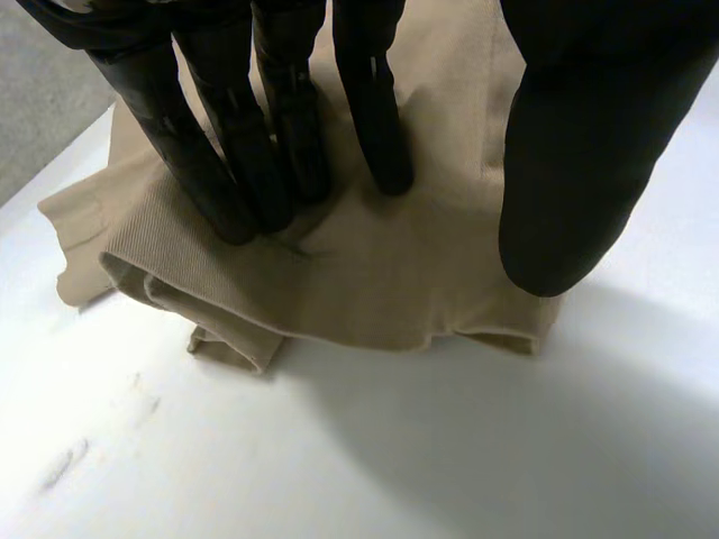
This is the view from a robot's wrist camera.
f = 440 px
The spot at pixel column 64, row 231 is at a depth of twenty-seven centimetres.
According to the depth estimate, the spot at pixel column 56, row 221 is twenty-seven centimetres from the camera.
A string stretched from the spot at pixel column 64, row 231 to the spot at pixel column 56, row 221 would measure one centimetre.
